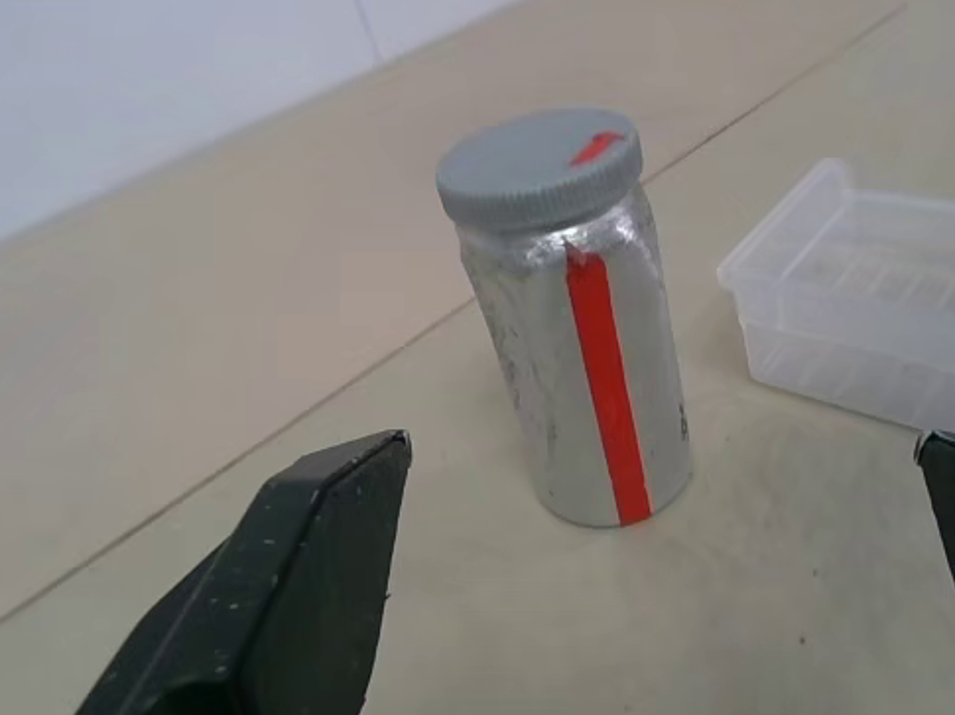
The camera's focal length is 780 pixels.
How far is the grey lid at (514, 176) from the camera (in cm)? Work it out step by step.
Actual size: about 5.0 cm
Endpoints: (437, 192), (640, 152)
Apparent size = sqrt((640 - 437)^2 + (192 - 152)^2) = 207 px
Depth = focal length * actual size / apparent size = 780 * 5.0 / 207 = 18.8 cm
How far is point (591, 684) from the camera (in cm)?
20.6
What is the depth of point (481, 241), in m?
0.193
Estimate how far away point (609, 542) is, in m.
0.242
